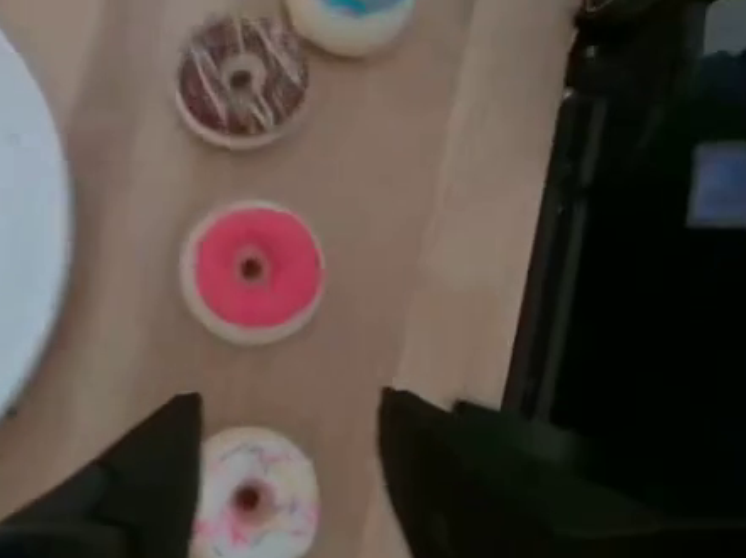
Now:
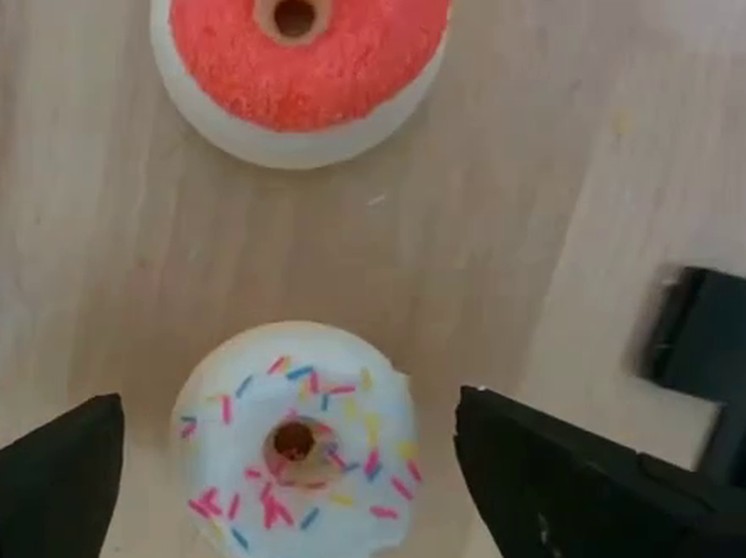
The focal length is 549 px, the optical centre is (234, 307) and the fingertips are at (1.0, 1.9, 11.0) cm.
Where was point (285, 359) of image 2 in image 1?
[244, 443]
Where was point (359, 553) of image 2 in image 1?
out of view
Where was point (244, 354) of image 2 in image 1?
[224, 440]
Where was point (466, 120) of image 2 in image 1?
[338, 320]
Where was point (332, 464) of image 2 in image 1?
[270, 507]
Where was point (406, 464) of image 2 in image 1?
[310, 503]
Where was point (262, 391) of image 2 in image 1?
[233, 459]
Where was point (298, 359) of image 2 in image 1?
[251, 443]
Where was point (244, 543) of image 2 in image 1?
[220, 554]
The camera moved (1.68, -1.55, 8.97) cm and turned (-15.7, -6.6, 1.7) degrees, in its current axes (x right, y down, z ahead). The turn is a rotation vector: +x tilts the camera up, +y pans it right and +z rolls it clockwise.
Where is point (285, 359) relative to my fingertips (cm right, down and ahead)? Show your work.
In image 1: (244, 443)
Lens distortion: small
With the camera's turn undone = (244, 443) rotated by (15.7, 6.6, -1.7) degrees = (309, 289)
Parallax in y = 289 - 359 = -70 px
Pixels from centre = 289 - 307 = -18 px
Depth = (focal length * move down - pixels from centre * move ahead) / parallax = (549 * (-1.55) - (-18) * 8.97) / (-70) = (-850.95 - (-161.46)) / (-70) = -689.49 / (-70) = 9.8 cm
Right of the camera = (x - centre x) * depth / focal length = (285 - 234) * 9.8 / 549 = 0.9 cm
Down from the camera = (y - centre y) * depth / focal length = (359 - 307) * 9.8 / 549 = 0.9 cm
From the fingertips = (right, down, depth) - fingertips = (0.9, 0.9, 9.8) - (1.0, 1.9, 11.0) = (-0.1, -1.0, -1.2) cm
Would the fingertips close on that exact spot? maybe
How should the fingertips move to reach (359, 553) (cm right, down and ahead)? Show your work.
In image 1: out of view, so can't triangulate
Estimated depth ≈ 10.3 cm
Right of the camera = (x - centre x) * depth / focal length = (359 - 234) * 10.3 / 549 = 2.3 cm
Down from the camera = (y - centre y) * depth / focal length = (553 - 307) * 10.3 / 549 = 4.6 cm
From the fingertips = (right, down, depth) - fingertips = (2.3, 4.6, 10.3) - (1.0, 1.9, 11.0) = (1.3, 2.7, -0.7) cm
Would the fingertips close on that exact spot? no
